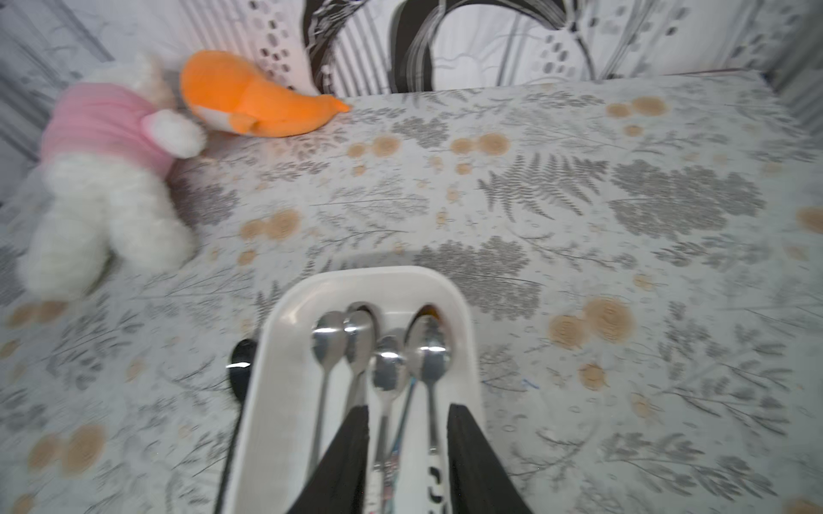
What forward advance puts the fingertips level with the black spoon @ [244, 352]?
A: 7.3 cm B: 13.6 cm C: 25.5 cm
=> B: 13.6 cm
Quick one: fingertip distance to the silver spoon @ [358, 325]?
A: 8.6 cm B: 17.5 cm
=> B: 17.5 cm
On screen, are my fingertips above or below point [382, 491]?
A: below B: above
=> B: above
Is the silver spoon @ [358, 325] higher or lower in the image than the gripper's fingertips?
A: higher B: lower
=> A: higher
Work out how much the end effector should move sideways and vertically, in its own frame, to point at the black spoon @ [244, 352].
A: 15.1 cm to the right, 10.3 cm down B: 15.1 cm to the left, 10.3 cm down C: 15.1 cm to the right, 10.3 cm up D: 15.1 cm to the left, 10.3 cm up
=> B: 15.1 cm to the left, 10.3 cm down
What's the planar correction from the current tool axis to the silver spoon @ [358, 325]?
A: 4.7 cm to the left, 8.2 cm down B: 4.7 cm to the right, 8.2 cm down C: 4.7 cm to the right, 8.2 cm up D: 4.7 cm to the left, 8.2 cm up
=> A: 4.7 cm to the left, 8.2 cm down
